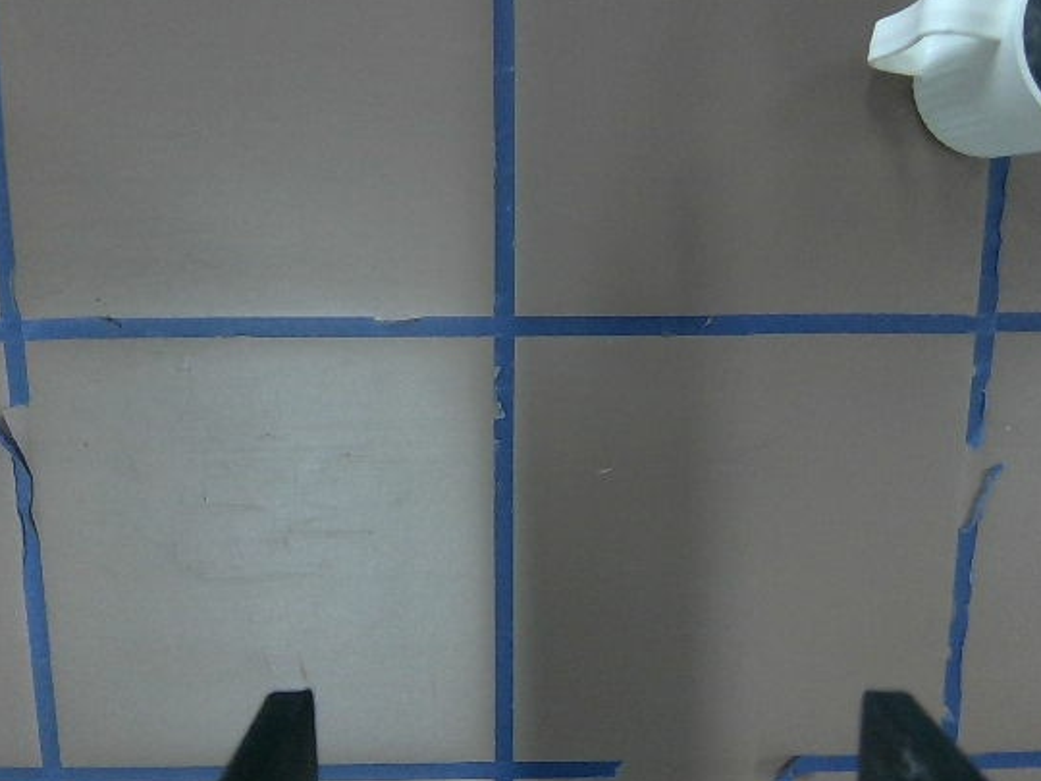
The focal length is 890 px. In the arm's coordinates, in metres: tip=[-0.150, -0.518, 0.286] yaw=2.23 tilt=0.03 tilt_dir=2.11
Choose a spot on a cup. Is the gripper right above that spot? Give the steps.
Cup: at (1005, 85)
Spot straight below the gripper: (525, 440)
Error right in the image: about 0.185 m
Error up in the image: about 0.150 m
Image right, in the arm's axes = (cos(yaw), sin(yaw)) = (cos(2.23), sin(2.23)) = (-0.612, 0.790)
Image up, in the arm's axes = (-sin(yaw), cos(yaw)) = (-0.790, -0.612)
Move = error right * image right + error up * image up = 0.185 * (-0.612, 0.790) + 0.150 * (-0.790, -0.612) = (-0.232, 0.054) m
New position = tip + move = (-0.150, -0.518) + (-0.232, 0.054) = (-0.382, -0.464) m
Distance to move = sqrt((-0.232)^2 + 0.054^2) = 0.238 m
Lined up (within 0.02 m)? 0.238 >= 0.02, so no
